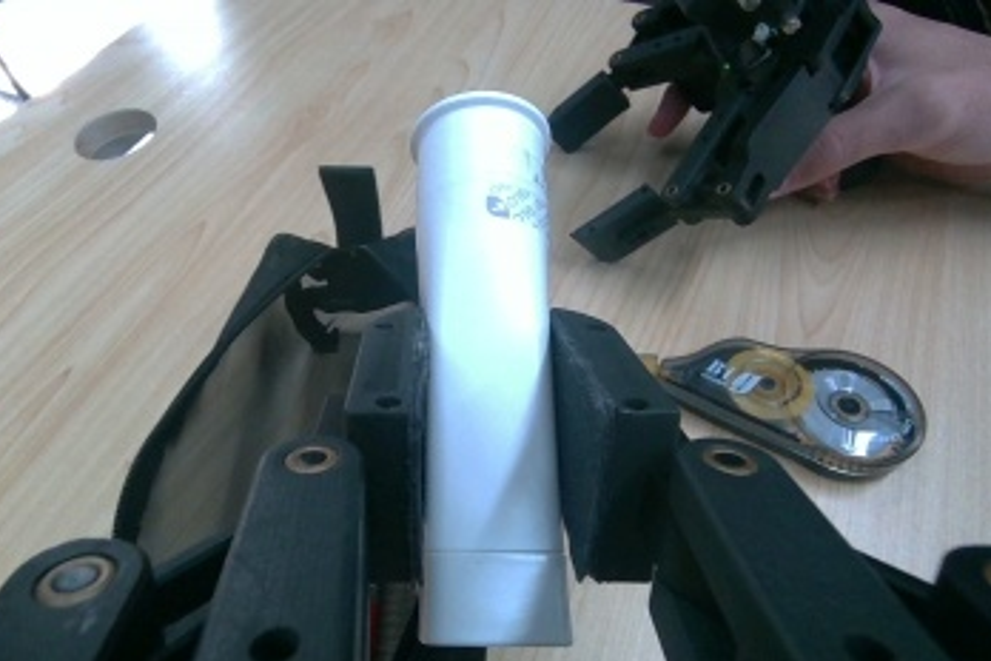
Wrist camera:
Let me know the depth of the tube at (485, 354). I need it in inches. Its depth is about 3.7 inches.
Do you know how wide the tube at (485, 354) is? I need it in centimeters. My estimate is 1.9 centimeters.
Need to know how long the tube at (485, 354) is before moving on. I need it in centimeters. Roughly 8.9 centimeters.
